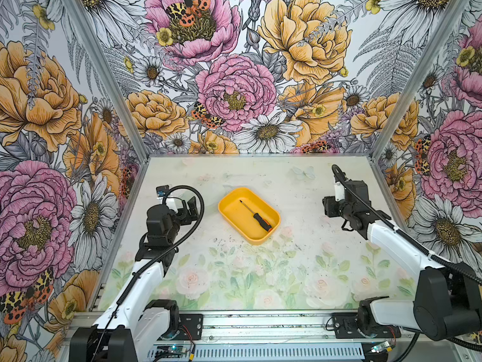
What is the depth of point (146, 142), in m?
1.22
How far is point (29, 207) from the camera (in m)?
0.62
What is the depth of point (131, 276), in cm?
53.4
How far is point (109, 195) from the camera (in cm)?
97.9
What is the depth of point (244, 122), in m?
1.13
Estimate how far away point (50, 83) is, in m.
0.68
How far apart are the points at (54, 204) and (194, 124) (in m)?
0.62
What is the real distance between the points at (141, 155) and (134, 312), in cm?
92.5
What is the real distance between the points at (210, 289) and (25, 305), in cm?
48.8
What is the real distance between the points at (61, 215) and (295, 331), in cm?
79.6
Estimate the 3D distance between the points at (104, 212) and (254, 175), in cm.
64.3
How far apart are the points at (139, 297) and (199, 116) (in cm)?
80.6
